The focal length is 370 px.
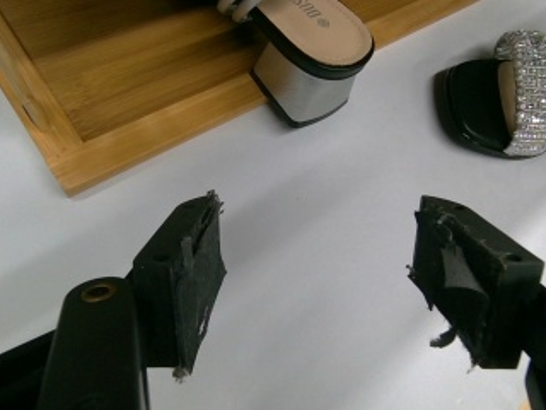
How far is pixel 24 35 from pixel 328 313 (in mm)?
236

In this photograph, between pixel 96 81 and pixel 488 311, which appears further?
pixel 96 81

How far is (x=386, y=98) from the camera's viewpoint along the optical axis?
275 mm

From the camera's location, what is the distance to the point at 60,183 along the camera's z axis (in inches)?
7.41

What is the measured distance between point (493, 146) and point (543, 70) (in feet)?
0.204

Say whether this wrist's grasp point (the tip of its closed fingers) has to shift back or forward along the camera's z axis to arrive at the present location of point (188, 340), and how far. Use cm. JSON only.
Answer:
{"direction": "back", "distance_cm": 3.4}

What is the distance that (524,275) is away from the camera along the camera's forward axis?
0.068 metres

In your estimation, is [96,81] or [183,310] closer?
[183,310]

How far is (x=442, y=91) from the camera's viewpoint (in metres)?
0.293

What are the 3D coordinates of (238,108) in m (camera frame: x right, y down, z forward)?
(-0.021, -0.060, 0.230)

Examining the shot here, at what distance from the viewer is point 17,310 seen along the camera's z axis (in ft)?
0.566

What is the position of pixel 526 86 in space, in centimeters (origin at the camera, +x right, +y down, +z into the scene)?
(18.0, -8.4, 25.3)

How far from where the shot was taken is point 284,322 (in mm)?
200

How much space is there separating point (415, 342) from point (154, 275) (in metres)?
0.191

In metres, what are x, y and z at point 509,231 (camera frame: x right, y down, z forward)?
(0.172, 0.019, 0.260)

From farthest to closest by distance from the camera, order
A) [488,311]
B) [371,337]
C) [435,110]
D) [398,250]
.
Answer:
1. [435,110]
2. [398,250]
3. [371,337]
4. [488,311]

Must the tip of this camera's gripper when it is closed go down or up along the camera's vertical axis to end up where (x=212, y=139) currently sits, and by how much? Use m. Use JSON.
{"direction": "up", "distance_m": 0.047}

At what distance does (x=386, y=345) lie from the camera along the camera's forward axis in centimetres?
20.9

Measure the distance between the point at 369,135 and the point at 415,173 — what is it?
42 millimetres

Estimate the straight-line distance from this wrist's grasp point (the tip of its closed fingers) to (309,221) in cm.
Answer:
11.3

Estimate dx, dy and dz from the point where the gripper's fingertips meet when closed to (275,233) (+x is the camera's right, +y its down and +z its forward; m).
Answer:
(-0.013, 0.010, 0.104)

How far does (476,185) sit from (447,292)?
0.724 feet

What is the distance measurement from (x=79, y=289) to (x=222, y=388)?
13.6cm

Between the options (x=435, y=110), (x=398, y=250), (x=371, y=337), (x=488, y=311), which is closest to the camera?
(x=488, y=311)

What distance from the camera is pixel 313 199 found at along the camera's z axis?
230 millimetres

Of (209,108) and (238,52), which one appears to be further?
(238,52)

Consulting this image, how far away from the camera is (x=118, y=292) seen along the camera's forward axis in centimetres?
6.8
